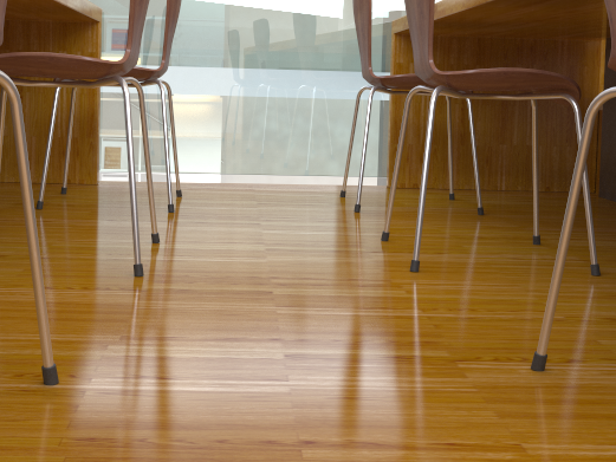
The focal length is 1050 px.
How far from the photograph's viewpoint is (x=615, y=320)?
1.69m

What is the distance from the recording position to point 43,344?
1.21 meters

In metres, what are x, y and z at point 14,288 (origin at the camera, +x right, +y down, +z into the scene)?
(-0.50, 0.10, 1.77)

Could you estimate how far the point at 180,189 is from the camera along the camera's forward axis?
3.28 meters

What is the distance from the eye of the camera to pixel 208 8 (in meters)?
3.68

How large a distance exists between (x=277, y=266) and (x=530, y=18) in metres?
1.16

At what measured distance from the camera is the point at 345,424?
1.13m

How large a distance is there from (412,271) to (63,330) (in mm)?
795

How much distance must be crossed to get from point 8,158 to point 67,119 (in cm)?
24

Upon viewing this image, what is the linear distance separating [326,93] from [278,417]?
2734 mm

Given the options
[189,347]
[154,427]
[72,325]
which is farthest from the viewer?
[72,325]

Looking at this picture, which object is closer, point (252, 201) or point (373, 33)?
point (252, 201)

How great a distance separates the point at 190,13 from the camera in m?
3.67

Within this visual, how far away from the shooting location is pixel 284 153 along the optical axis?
379 centimetres

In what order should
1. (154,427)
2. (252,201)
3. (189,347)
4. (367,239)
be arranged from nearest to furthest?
(154,427) → (189,347) → (367,239) → (252,201)

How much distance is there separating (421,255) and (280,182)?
11572 mm

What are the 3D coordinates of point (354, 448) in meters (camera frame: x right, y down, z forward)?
(0.04, 0.21, 1.05)

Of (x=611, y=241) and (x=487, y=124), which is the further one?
(x=487, y=124)

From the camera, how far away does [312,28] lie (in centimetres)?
374

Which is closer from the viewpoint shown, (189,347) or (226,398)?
(226,398)

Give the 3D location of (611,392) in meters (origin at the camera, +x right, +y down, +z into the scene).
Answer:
(0.36, 0.19, 1.28)

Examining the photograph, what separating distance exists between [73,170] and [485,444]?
270cm

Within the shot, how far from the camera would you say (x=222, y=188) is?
3.60 m
